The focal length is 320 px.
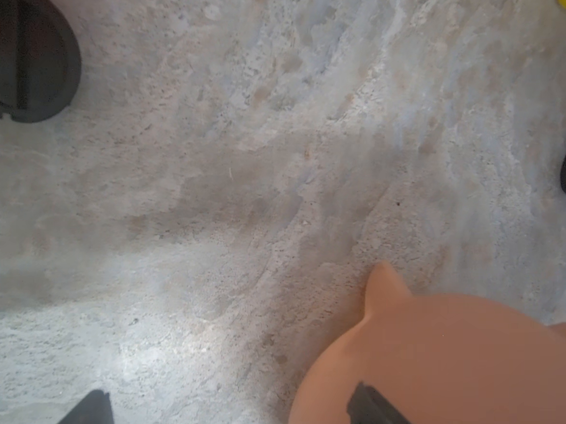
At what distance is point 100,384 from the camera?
11.5cm

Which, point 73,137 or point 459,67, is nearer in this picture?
point 73,137

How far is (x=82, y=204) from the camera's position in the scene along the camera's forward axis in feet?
0.328

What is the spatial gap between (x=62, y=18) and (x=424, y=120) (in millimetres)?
147

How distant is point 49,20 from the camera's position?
8.5 centimetres

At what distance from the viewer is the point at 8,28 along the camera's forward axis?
0.081 metres

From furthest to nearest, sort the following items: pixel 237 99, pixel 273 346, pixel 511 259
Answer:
pixel 511 259, pixel 273 346, pixel 237 99

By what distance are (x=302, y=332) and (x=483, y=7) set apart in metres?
0.158

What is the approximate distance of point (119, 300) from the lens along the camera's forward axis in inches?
4.40

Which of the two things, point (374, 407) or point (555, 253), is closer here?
point (374, 407)

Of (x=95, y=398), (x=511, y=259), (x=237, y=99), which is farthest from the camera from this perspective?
(x=511, y=259)

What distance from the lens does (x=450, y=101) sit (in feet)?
0.536

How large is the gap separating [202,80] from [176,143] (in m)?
0.023

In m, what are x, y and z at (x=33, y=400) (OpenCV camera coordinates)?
(-0.092, 0.065, 0.105)

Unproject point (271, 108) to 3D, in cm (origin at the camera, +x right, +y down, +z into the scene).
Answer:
(-0.6, -3.7, 12.4)

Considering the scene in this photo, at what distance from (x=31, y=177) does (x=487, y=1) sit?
0.197m

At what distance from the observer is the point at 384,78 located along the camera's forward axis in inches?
5.69

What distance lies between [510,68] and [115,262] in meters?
0.198

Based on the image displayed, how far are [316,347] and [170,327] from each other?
0.072m

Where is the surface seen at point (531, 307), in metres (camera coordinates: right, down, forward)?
(0.152, 0.056, 0.228)

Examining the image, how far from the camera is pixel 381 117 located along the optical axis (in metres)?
0.148

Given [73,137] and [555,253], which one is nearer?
[73,137]

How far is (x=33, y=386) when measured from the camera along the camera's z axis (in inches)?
4.08
